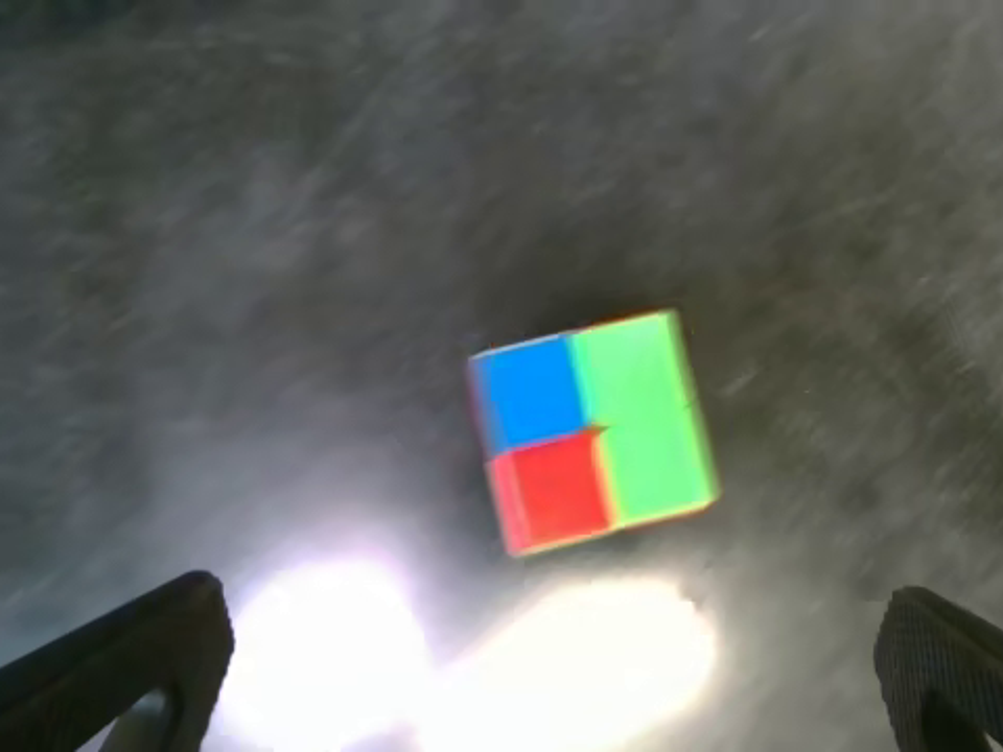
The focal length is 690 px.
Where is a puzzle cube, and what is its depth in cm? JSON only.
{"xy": [584, 393], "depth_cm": 18.2}
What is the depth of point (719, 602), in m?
0.218
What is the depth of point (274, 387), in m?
0.219
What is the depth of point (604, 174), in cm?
22.5
